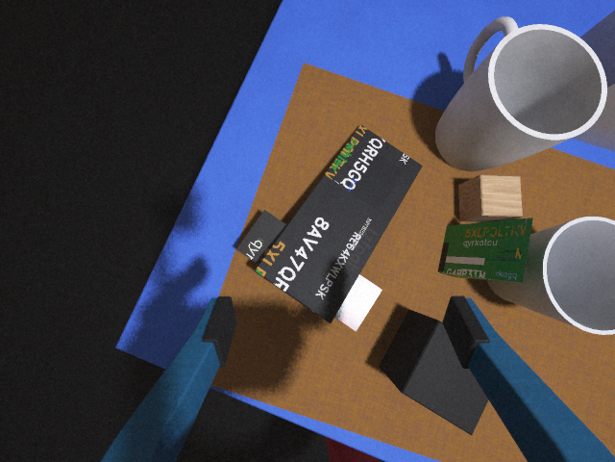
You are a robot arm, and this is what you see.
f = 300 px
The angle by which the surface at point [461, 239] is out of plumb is 14°.
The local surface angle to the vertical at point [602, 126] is 0°.
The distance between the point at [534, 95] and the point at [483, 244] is 15 cm.
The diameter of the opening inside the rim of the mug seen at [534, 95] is 8 cm.
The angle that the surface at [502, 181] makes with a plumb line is 89°.
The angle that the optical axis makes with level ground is 83°.
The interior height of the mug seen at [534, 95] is 10 cm.
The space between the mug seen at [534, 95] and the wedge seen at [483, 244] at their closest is 6 cm.
